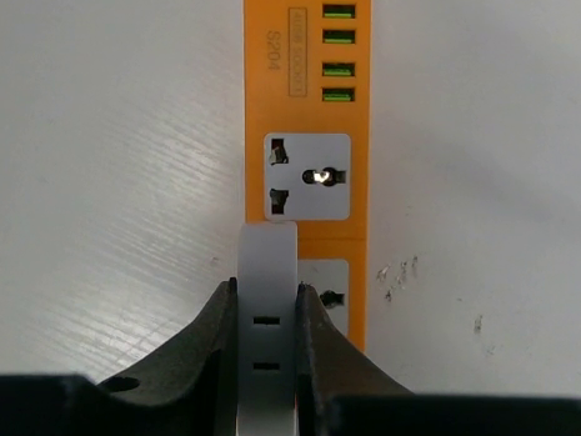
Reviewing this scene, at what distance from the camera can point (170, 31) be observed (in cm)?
21.2

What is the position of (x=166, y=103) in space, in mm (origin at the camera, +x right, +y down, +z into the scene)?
(-54, -50, 214)

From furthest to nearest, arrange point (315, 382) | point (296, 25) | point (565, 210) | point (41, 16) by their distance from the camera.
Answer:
point (565, 210) → point (41, 16) → point (296, 25) → point (315, 382)

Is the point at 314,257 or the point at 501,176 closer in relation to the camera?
the point at 314,257

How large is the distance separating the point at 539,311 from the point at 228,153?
166 millimetres

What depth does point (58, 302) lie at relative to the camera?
0.714 feet

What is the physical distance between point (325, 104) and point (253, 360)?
102 millimetres

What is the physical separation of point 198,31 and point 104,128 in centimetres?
5.8

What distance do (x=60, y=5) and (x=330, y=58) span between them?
0.387ft

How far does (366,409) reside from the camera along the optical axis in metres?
0.03

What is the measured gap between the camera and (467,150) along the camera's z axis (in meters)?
0.23

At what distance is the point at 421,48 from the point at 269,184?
98mm

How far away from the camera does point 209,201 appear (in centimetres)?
21.8

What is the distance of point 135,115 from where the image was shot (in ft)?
0.70

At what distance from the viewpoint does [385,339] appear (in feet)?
0.75

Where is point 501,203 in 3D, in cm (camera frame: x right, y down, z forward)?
(9.9, -0.7, 22.8)

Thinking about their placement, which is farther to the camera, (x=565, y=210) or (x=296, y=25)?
(x=565, y=210)

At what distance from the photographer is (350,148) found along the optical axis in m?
0.19

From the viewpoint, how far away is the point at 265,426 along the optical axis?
0.12m

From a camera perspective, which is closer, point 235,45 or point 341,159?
point 341,159

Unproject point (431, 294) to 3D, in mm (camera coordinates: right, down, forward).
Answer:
(67, 36, 229)

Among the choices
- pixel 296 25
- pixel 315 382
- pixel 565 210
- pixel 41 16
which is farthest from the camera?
pixel 565 210

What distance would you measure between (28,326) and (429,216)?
189 mm
